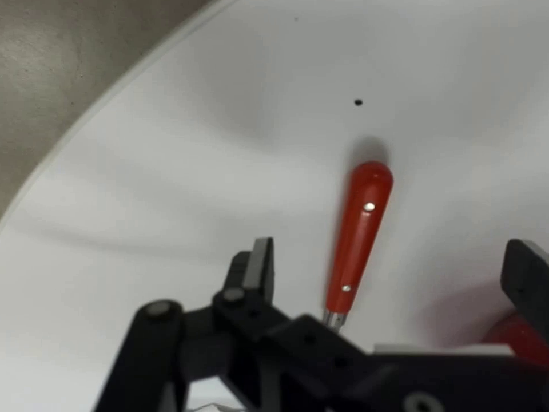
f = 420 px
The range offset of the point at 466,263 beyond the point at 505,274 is 4.9 centimeters.
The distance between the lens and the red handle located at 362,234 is 17.1 centimeters.
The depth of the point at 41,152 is 107.8 centimeters.
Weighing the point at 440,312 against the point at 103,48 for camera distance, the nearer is the point at 440,312.
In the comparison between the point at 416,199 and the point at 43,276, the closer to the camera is the point at 416,199.
